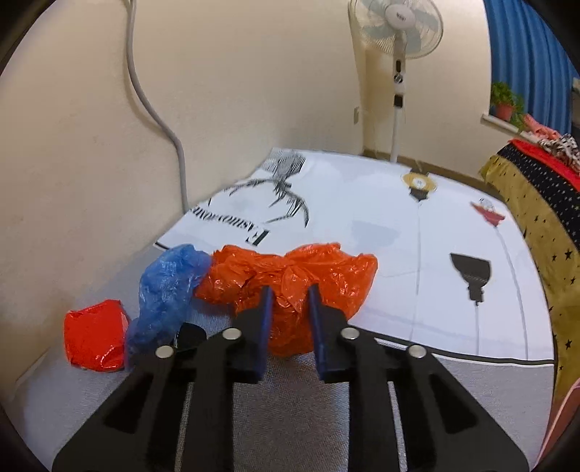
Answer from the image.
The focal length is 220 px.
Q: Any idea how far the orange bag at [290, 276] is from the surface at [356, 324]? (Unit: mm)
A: About 70 millimetres.
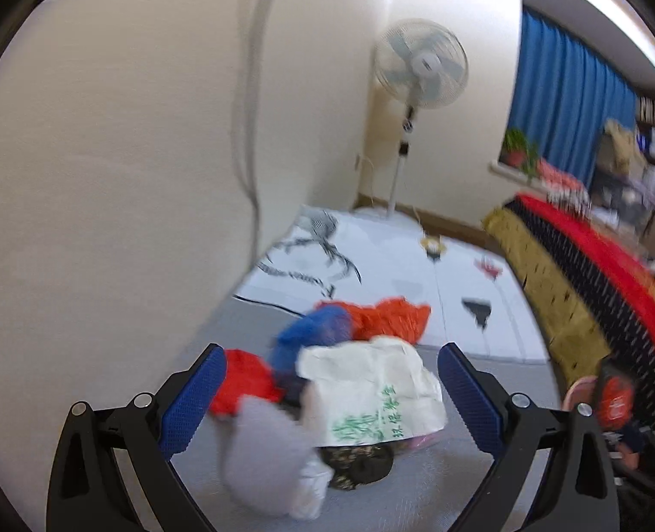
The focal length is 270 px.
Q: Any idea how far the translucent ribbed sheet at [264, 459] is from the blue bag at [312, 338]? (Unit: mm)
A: About 123 millimetres.
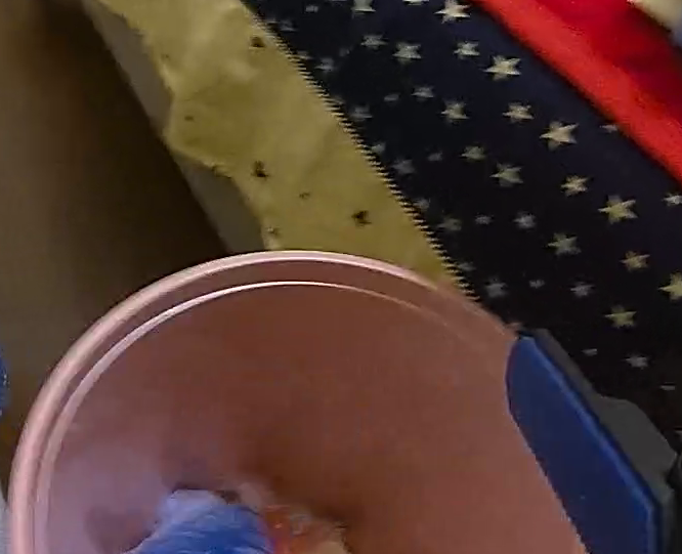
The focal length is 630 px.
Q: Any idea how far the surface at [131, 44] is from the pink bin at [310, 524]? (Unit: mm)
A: About 484 millimetres.
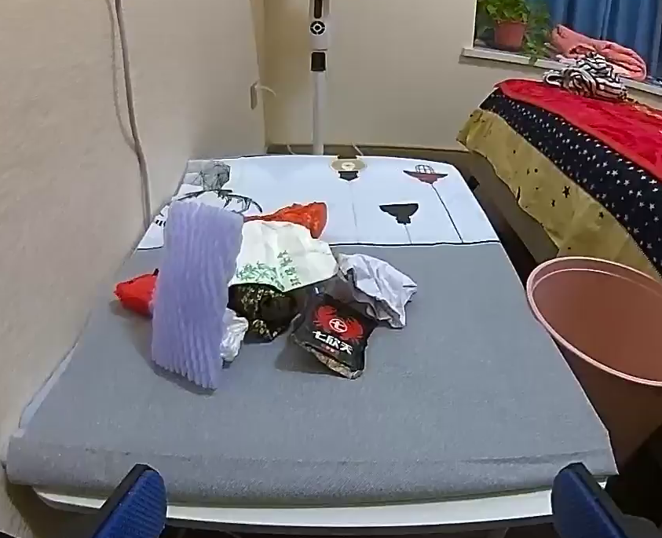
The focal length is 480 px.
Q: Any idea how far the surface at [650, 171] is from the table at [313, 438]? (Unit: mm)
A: About 619 millimetres.
